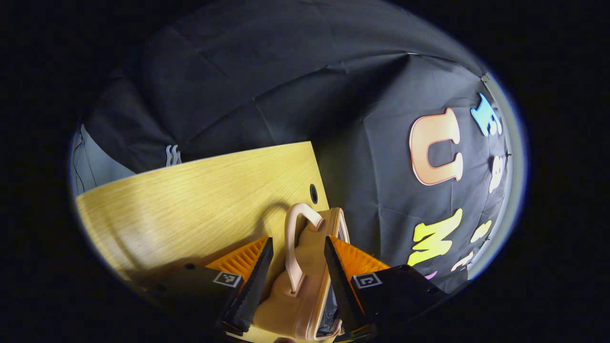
the spot at (245, 76) depth from viewpoint (millimeters) = 271
the spot at (289, 202) depth (millimeters) = 223
the spot at (278, 133) camera depth (millimeters) = 459
viewer distance to the spot at (328, 60) (millimeters) = 269
the spot at (402, 181) distance to camera (millimeters) = 405
the spot at (332, 79)/the spot at (233, 265) closer to camera = spot at (233, 265)
